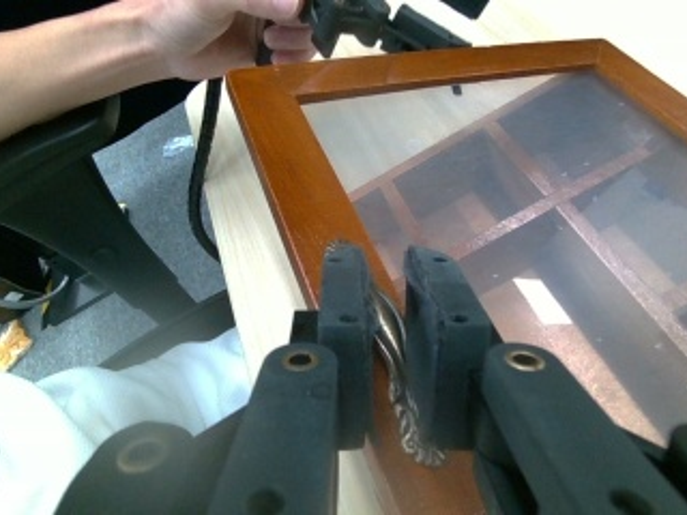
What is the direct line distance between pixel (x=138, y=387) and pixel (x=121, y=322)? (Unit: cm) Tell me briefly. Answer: The estimated distance from pixel (x=121, y=322) to pixel (x=138, y=387) is 129.4cm.
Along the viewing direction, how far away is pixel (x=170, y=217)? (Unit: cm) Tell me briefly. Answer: Pixel (x=170, y=217) has a depth from the camera of 169.3cm.
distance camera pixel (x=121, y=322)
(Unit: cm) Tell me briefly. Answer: Looking through the camera, pixel (x=121, y=322) is about 153.8cm away.
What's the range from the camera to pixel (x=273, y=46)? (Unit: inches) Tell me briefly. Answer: The camera is separated from pixel (x=273, y=46) by 11.2in.
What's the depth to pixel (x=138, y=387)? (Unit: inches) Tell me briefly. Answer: The z-distance from the camera to pixel (x=138, y=387) is 15.0in.
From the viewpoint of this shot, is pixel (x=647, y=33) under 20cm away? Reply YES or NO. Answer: NO
